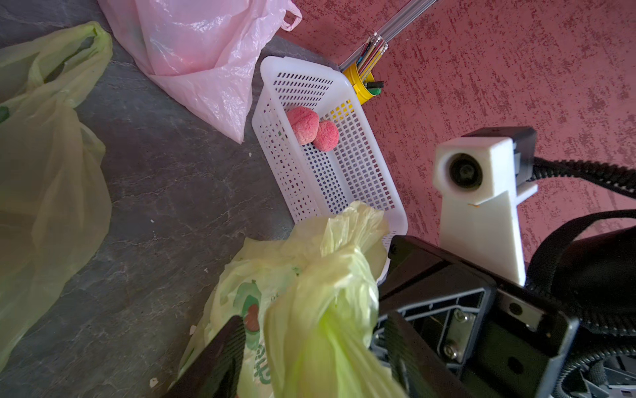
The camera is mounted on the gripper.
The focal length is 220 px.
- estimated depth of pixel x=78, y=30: 9.3 inches
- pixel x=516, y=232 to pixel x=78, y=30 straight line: 16.7 inches
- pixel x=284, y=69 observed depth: 13.6 inches
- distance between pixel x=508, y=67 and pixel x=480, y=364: 27.0 inches
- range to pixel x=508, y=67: 21.5 inches
